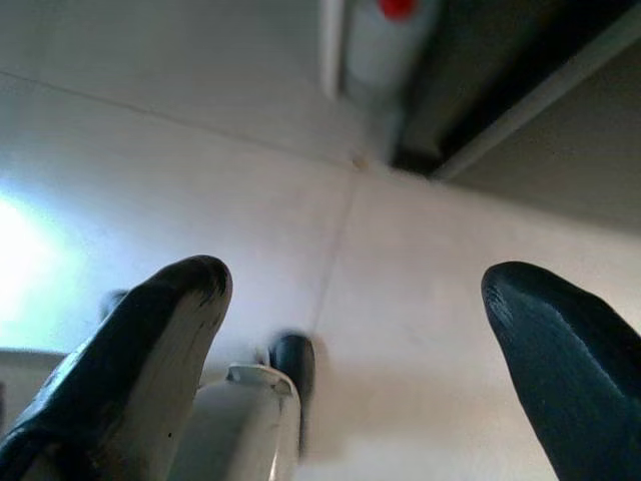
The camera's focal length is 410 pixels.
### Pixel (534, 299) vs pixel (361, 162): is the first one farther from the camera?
No

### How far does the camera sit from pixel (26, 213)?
664 mm

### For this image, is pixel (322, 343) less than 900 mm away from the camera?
Yes

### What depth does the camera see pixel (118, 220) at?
661 mm

